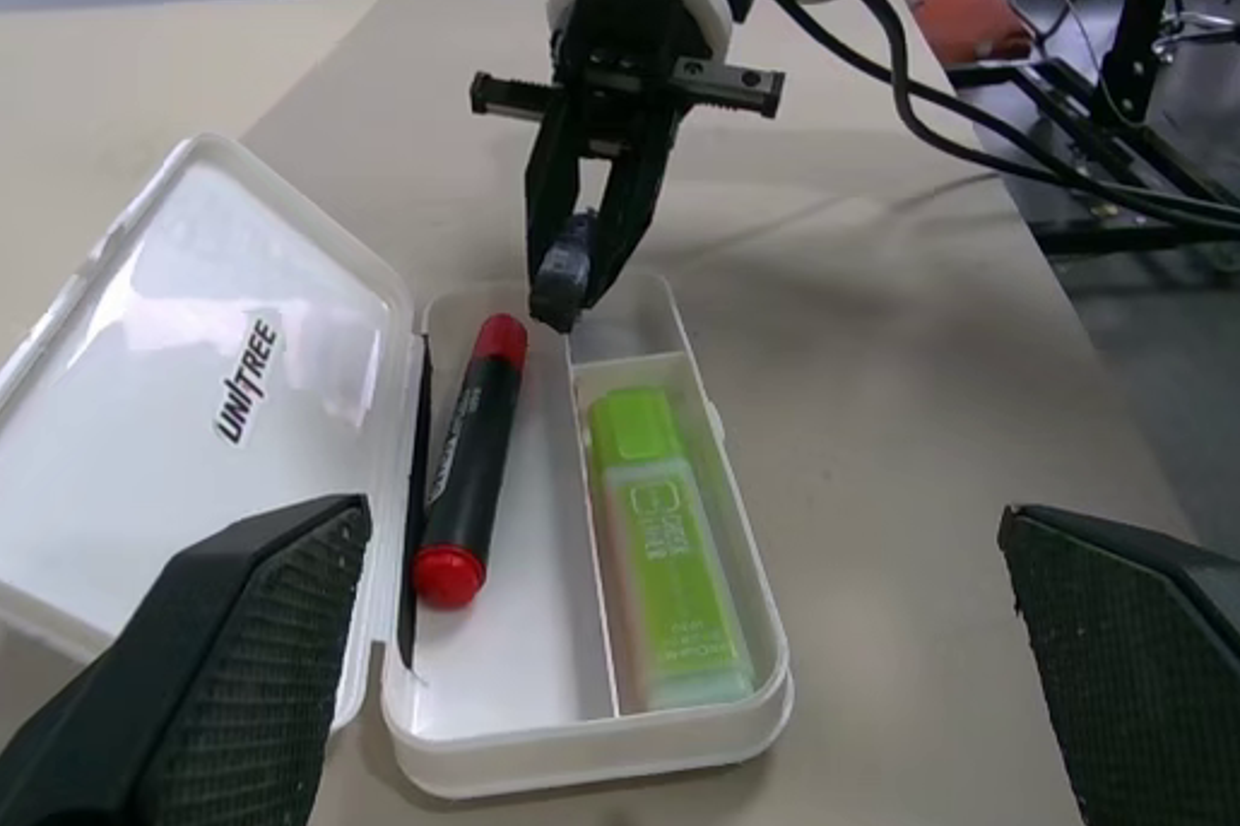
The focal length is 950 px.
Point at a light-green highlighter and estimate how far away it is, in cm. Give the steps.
Pixel: (668, 535)
Edges: (602, 555), (712, 537)
Span in the image = √((712 − 602)² + (555 − 537)²) = 111 px
Actual span ≈ 2.8 cm
Distance = focal length × actual span ÷ span in the image = 950 × 2.8 ÷ 111 = 24.0 cm
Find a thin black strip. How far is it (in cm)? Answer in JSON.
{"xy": [415, 480], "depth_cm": 26.3}
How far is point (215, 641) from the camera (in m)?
0.07
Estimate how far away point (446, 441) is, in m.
0.26
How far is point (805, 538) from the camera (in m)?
0.26
